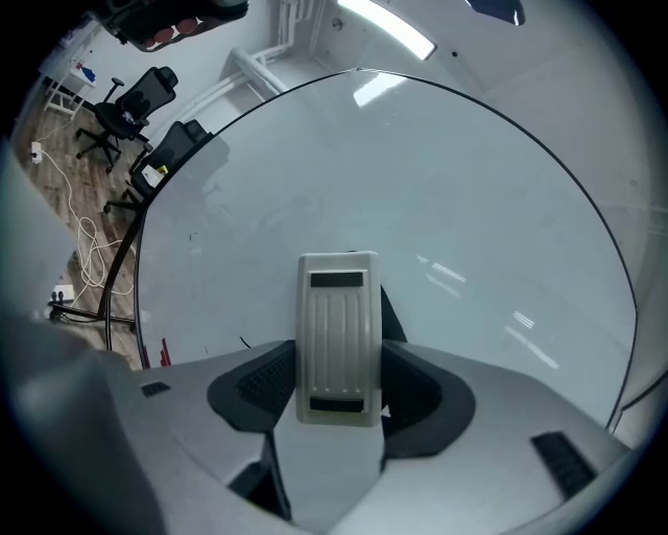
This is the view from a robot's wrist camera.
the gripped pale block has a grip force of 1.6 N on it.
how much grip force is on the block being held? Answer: 1.6 N
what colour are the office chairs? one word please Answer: black
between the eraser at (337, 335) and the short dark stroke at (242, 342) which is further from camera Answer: short dark stroke
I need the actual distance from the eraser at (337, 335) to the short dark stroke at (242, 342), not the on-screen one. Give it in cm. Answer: 10.9
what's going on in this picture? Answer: a gripper is holding a pale ridged block in front of a big shiny board in a room.
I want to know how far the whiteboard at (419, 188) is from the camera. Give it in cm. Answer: 14.6
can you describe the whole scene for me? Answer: a wide fisheye view shows a gripper holding a pale, ridged rectangular object against a large glossy board with a dark edge. office chairs and a loose white cable are on the wood-look floor off to the left. a bright light is on overhead, with white pipes along the wall.
